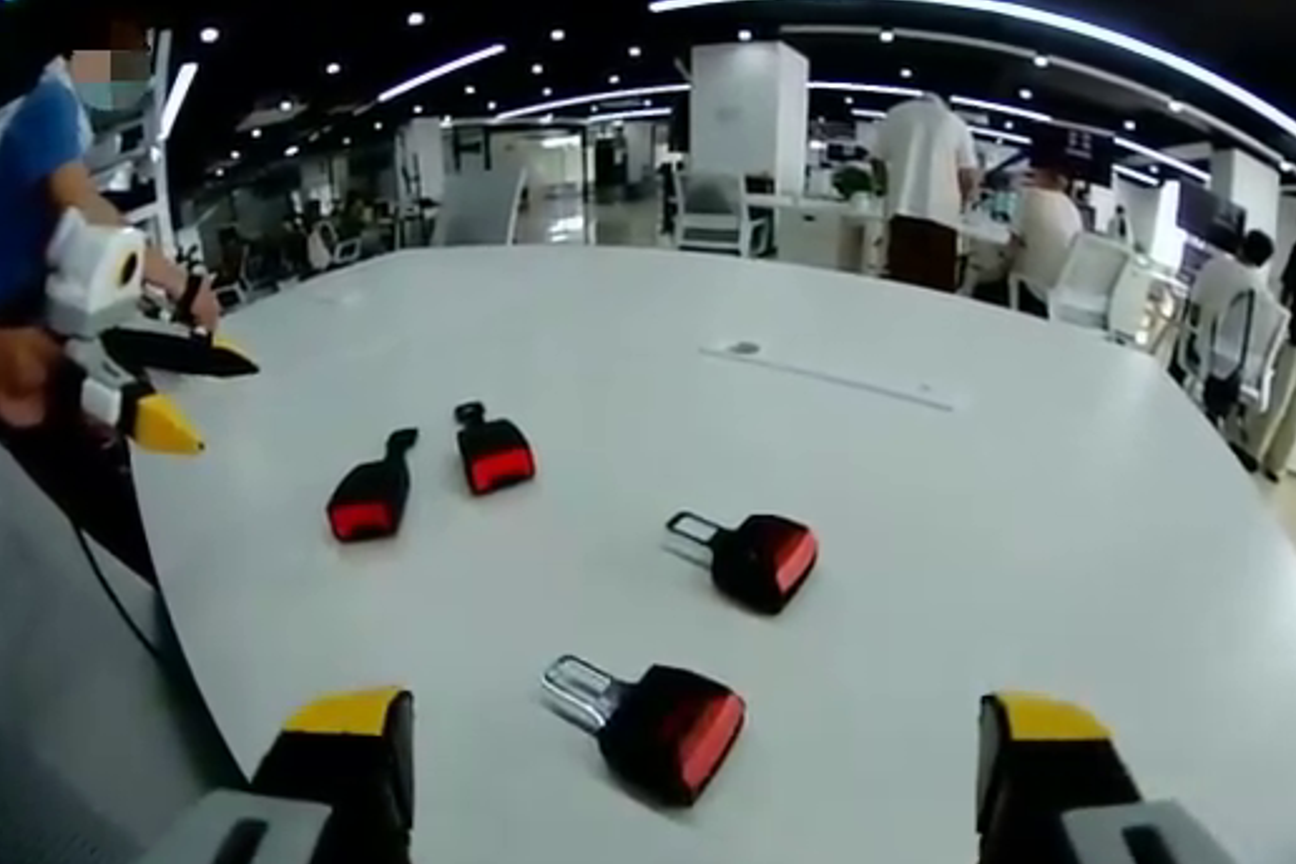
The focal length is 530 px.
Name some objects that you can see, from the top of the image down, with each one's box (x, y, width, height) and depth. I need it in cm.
1. white pillar: [691, 43, 118, 150], 451.9 cm
2. white pillar: [394, 118, 53, 83], 522.9 cm
3. white pillar: [623, 121, 33, 65], 569.9 cm
4. white office chair: [432, 168, 93, 78], 156.3 cm
5. white office chair: [676, 171, 93, 88], 307.5 cm
6. white office chair: [306, 221, 33, 50], 446.8 cm
7. white office chair: [1047, 234, 86, 100], 173.1 cm
8. black red seat belt buckle: [455, 402, 80, 93], 35.7 cm
9. black red seat belt buckle: [327, 429, 90, 114], 30.6 cm
10. black red seat belt buckle: [666, 512, 153, 103], 26.7 cm
11. black red seat belt buckle: [543, 656, 203, 150], 18.4 cm

